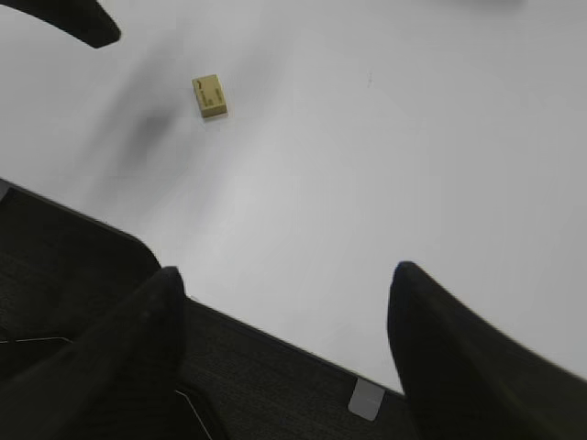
Can I get the width of the small yellow eraser seen at <206, 86>?
Answer: 0.021 metres
How long is the small yellow eraser seen at <206, 86>?
A: 0.033 metres
B: 0.089 metres
C: 0.020 metres
D: 0.055 metres
Answer: A
